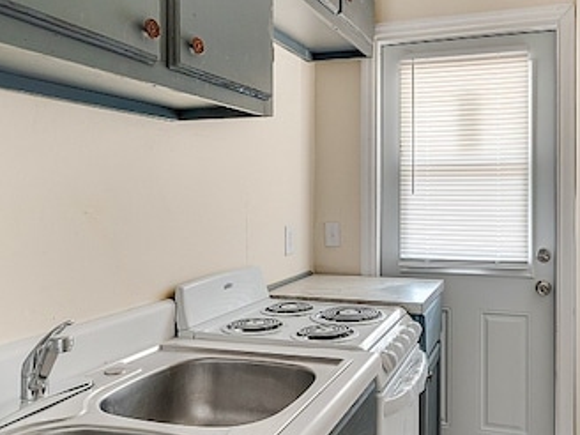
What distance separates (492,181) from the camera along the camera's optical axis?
2.37 metres

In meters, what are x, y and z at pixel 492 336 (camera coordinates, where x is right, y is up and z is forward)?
(0.91, -0.54, 2.41)

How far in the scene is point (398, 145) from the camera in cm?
255

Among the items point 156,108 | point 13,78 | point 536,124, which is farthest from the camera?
point 536,124

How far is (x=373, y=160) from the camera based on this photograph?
2558 mm

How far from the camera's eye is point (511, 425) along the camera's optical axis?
2.38 m

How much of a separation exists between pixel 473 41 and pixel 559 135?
1.91ft

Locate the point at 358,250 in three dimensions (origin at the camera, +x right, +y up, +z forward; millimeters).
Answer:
(331, -152, 2616)

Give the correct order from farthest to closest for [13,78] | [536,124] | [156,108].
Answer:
[536,124] > [156,108] > [13,78]

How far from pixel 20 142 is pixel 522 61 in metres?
1.95

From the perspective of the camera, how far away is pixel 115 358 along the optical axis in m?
1.49

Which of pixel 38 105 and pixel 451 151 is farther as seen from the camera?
pixel 451 151

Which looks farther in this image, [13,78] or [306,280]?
[306,280]

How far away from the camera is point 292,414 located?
43.9 inches

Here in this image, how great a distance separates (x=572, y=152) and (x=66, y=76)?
189 centimetres

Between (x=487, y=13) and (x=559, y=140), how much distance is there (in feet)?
2.12

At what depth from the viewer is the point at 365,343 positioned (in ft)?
5.05

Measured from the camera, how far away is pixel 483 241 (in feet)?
7.92

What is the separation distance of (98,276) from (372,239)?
1399 mm

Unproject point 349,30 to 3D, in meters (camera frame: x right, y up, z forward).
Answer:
(0.24, 0.75, 2.15)

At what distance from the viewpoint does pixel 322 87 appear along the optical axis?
8.73 ft

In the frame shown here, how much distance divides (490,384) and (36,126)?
6.74ft
